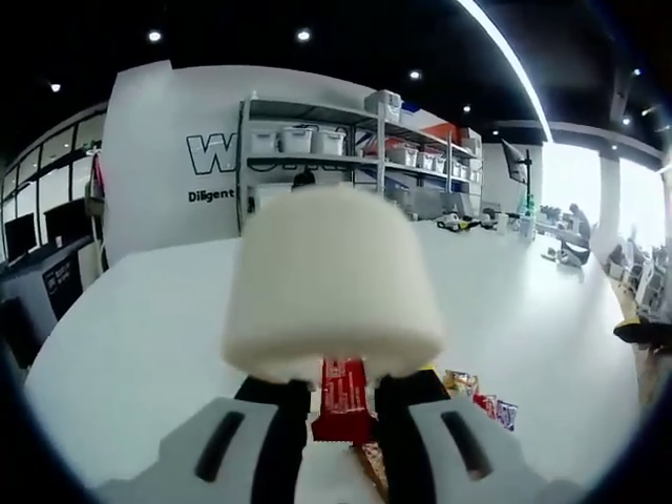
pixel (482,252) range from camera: 67.2 cm
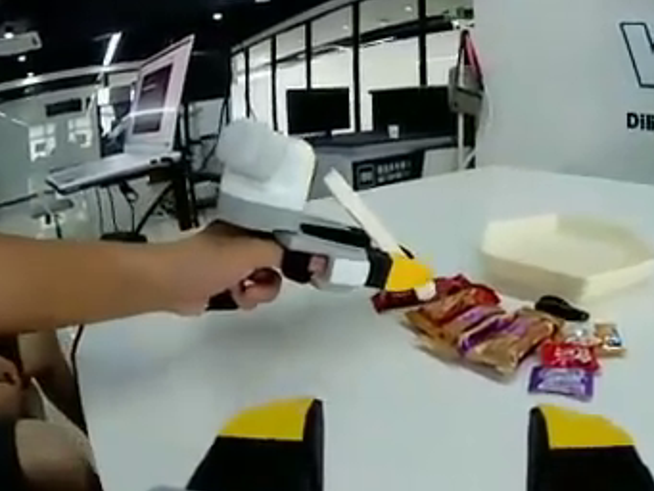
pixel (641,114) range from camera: 183.1 cm
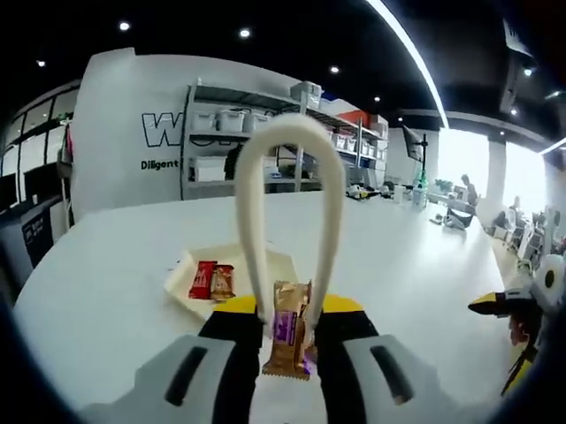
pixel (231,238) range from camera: 45.3 cm
